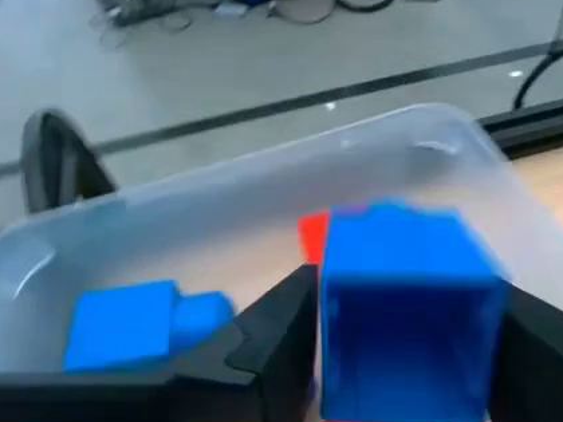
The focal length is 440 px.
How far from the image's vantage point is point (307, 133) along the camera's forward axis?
1531 millimetres

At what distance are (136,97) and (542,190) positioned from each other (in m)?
1.799

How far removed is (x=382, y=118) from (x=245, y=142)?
1.407 metres

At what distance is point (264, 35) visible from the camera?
1.955 metres

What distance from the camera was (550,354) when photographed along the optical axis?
0.059 m

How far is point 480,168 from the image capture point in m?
0.162

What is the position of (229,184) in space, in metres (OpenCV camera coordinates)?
(-0.019, -0.010, 0.173)

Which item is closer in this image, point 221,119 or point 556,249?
point 556,249

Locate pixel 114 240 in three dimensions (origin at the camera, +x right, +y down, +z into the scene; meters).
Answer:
(-0.064, 0.011, 0.179)

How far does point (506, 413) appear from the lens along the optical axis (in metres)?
0.073

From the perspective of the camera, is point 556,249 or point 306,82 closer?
point 556,249

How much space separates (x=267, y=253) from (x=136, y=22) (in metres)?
2.286

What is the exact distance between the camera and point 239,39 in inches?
77.22

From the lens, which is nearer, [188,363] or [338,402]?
[188,363]

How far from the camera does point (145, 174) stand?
1.533 m

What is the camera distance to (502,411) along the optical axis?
0.075 metres

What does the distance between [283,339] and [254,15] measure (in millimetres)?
2213

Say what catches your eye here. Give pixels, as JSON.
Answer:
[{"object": "blue block", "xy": [408, 310]}]
